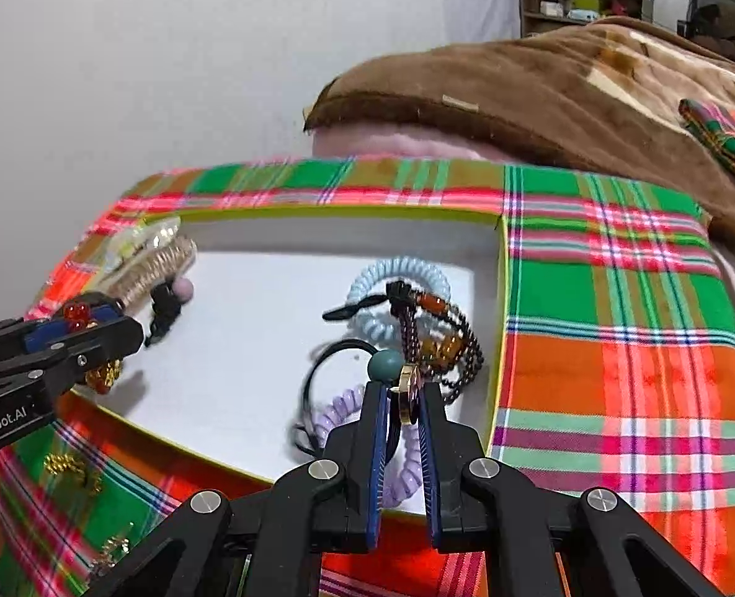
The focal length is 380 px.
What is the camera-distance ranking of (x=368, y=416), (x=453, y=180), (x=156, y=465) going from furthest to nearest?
(x=453, y=180) → (x=156, y=465) → (x=368, y=416)

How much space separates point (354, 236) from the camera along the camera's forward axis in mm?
225

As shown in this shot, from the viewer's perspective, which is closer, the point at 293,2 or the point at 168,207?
the point at 168,207

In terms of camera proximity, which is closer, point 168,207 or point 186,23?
point 168,207

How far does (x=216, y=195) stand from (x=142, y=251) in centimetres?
12.2

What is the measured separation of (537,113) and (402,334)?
0.315 meters

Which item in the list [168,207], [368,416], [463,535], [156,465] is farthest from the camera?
[168,207]

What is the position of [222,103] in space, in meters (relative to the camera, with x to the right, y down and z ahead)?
(-0.394, -0.512, 0.868)

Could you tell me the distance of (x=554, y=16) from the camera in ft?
4.728

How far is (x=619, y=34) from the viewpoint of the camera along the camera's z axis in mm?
601

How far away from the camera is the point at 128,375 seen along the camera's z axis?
0.203 meters

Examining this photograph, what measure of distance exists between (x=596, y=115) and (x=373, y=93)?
271 millimetres

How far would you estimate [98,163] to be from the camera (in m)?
0.697

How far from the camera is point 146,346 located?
0.710ft

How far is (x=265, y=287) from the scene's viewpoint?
23.0 centimetres

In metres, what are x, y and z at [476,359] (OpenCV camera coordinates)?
(0.047, 0.027, 0.161)

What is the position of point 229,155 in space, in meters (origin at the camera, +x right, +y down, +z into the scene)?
(-0.387, -0.393, 0.958)

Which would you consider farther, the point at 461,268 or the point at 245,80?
the point at 245,80

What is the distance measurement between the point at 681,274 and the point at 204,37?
1.048 meters

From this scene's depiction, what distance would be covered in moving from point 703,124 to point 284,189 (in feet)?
1.848

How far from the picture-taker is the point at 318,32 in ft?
3.104

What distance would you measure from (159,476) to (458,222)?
20.5 cm

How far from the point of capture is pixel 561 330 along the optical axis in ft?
0.557
